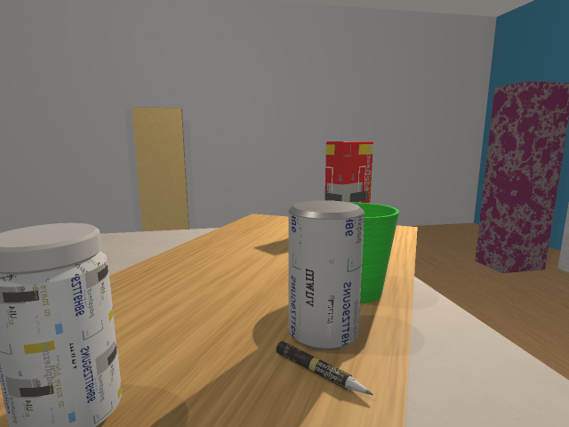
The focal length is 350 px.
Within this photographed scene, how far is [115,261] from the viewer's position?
1.749ft

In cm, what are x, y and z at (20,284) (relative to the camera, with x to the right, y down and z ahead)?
(-13.8, 3.7, 18.3)

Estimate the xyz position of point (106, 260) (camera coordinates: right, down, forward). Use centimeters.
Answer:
(-11.3, 3.0, 22.2)

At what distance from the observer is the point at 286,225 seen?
29.51 inches

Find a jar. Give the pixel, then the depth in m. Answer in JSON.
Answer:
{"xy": [57, 327], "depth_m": 0.193}

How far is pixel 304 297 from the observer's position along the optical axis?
0.974 feet

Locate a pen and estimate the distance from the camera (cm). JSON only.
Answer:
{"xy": [320, 367], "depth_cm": 26.7}

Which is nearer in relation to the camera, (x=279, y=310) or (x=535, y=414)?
(x=535, y=414)

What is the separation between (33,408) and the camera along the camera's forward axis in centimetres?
19.7

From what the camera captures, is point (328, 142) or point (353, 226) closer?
point (353, 226)

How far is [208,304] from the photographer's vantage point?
389 millimetres

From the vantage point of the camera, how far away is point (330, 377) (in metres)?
0.260

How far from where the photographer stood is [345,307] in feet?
0.969

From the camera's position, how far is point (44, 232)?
0.692 ft

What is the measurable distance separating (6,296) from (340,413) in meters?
0.210

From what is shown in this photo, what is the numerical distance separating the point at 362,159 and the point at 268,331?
0.411 meters

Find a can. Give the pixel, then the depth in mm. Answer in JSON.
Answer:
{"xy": [324, 272], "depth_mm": 286}

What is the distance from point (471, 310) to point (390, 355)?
7.639 feet

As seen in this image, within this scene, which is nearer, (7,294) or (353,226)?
(7,294)

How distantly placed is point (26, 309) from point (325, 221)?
0.198 m
